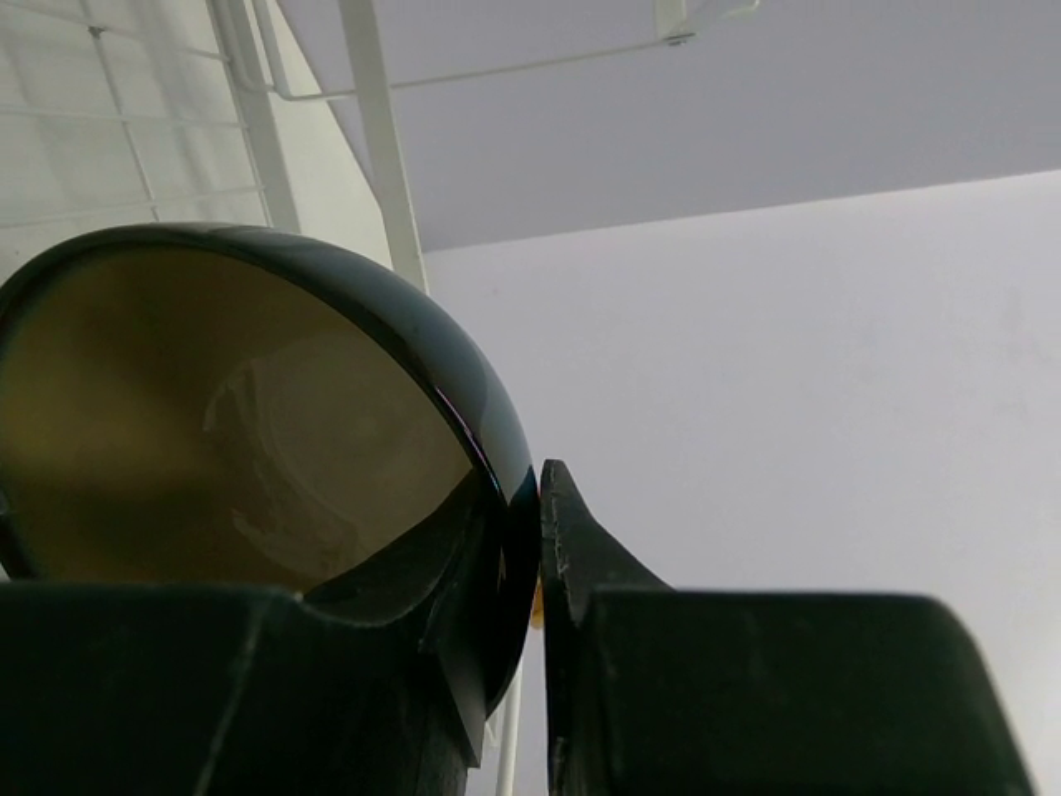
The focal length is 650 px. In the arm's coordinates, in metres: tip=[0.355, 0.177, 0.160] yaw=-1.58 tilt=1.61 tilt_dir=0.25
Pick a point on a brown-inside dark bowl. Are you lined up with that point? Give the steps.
Brown-inside dark bowl: pixel (214, 431)
Spot straight below the gripper: (172, 511)
Gap right in the image ≈ -0.014 m (measured parallel to the ground, though from here the point appears right of the landing spot)
Gap up in the image ≈ 0.012 m
Image right, in the arm's axes = (cos(yaw), sin(yaw)) = (cos(-1.58), sin(-1.58)) = (-0.009, -1.000)
Image up, in the arm's axes = (-sin(yaw), cos(yaw)) = (1.000, -0.009)
Move = gap right × image right + gap up × image up = -0.014 × (-0.009, -1.000) + 0.012 × (1.000, -0.009) = (0.012, 0.014) m
Target = tip + move = (0.355, 0.177) + (0.012, 0.014) = (0.367, 0.191) m
Length of the move = √(0.012² + 0.014²) = 0.018 m
Lined up (within 0.02 m)? 0.018 < 0.02, so yes
